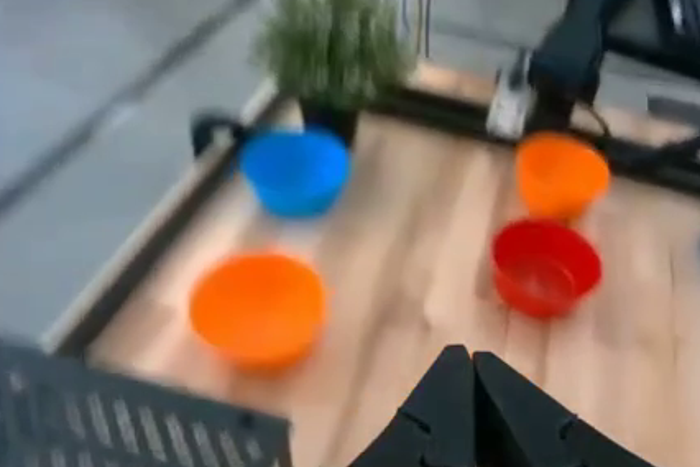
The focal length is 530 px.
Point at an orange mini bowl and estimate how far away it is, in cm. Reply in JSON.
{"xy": [257, 298], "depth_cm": 51.5}
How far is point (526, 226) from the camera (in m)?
0.60
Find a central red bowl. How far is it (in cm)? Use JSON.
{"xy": [546, 258], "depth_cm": 60.6}
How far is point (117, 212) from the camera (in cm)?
170.3
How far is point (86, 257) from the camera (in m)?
1.57
